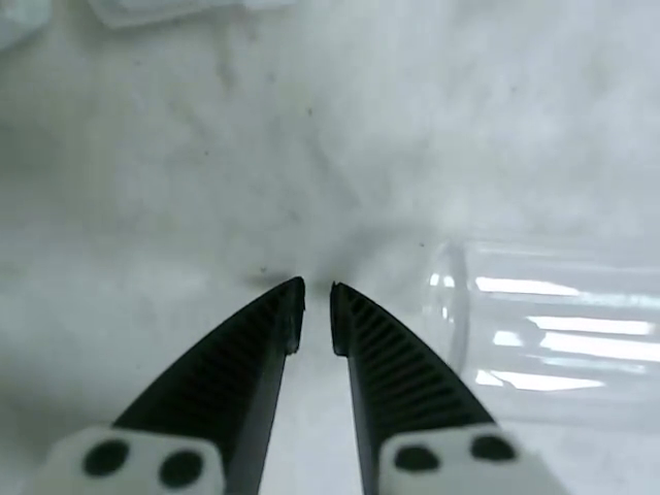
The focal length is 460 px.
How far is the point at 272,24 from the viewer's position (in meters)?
0.124

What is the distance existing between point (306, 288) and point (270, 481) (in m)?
0.086

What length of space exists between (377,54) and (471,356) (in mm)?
99

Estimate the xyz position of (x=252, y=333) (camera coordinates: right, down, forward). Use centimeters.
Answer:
(-2.2, 2.1, 11.3)

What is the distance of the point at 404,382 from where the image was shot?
0.098m

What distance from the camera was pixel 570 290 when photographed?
146 mm

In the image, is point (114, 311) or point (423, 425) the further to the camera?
point (114, 311)

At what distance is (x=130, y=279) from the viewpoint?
15.5 centimetres

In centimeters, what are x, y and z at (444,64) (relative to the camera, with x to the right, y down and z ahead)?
(2.9, -5.0, 12.7)

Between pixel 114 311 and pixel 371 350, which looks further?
pixel 114 311

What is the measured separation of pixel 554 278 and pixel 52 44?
0.160 meters

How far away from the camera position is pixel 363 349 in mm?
110

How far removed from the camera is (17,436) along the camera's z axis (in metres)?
0.172

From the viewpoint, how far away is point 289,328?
0.125 m

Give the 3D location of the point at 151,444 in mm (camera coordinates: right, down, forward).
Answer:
(-31, 32, 77)

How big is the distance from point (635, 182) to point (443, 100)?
0.203 feet

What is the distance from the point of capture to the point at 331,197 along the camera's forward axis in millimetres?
142

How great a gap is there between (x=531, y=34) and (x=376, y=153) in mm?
51

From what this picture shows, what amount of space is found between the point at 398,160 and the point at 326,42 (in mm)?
38

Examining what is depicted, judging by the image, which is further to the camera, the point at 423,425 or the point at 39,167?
the point at 39,167

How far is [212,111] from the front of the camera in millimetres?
133
